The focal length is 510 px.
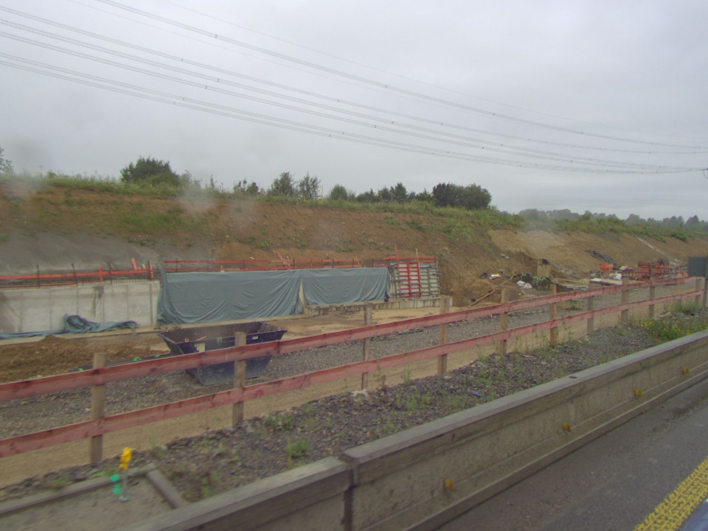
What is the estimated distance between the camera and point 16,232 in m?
27.9

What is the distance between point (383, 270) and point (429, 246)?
1141 centimetres

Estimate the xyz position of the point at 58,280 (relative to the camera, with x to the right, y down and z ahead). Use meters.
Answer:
(-16.18, 0.81, 26.81)

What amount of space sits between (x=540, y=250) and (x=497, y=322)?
122 feet

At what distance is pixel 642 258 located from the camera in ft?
262

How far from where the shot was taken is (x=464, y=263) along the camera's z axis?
51.0 meters

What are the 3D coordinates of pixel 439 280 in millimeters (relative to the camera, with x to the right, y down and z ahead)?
(7460, 1258, 45787)

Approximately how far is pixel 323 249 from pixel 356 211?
35.0 ft

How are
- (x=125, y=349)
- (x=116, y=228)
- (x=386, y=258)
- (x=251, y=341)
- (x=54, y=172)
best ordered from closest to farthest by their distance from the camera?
(x=251, y=341) → (x=125, y=349) → (x=116, y=228) → (x=54, y=172) → (x=386, y=258)

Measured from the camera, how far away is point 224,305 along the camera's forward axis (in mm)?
31399

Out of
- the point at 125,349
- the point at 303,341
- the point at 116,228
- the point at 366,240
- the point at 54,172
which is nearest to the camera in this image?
the point at 125,349

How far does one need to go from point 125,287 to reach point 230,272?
6623mm

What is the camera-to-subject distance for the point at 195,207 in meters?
38.0

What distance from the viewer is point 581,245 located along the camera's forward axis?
72.4 metres

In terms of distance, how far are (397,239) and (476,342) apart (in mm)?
26784

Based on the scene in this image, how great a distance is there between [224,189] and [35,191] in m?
14.7

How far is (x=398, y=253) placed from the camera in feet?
140

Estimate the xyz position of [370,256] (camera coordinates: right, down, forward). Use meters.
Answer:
(1.31, -0.76, 43.41)

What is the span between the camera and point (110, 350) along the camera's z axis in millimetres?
20698

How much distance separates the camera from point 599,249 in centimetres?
7291

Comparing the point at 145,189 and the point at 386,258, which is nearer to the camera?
the point at 145,189

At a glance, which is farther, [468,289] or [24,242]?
[468,289]

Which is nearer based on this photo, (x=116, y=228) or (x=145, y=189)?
(x=116, y=228)
